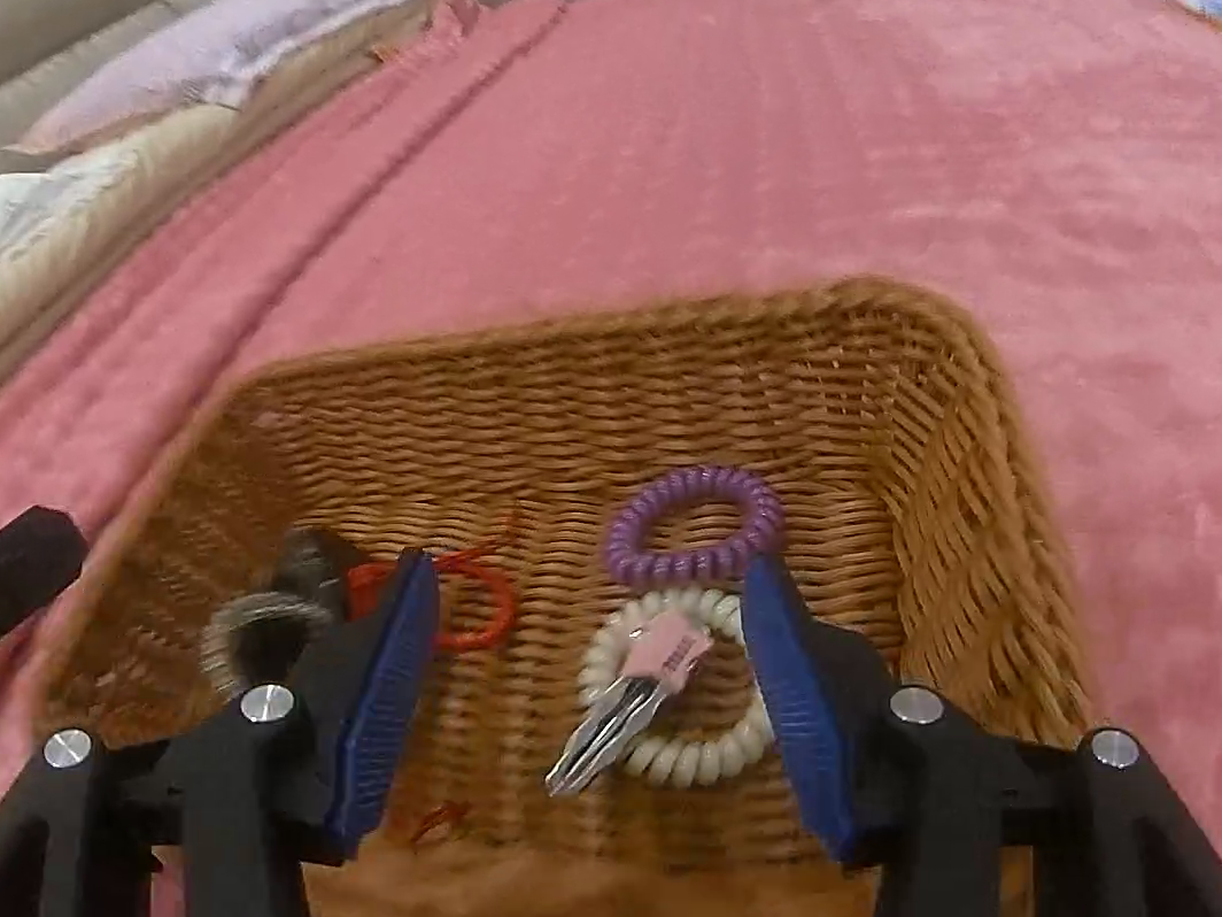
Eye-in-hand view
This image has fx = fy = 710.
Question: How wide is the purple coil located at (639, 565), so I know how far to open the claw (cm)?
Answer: 5.2 cm.

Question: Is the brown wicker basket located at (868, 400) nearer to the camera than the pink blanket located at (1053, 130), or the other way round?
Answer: The brown wicker basket.

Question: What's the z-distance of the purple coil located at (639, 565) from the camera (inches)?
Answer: 7.5 in.

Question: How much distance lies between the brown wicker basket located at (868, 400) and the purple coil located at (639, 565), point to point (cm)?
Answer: 8.7 cm.

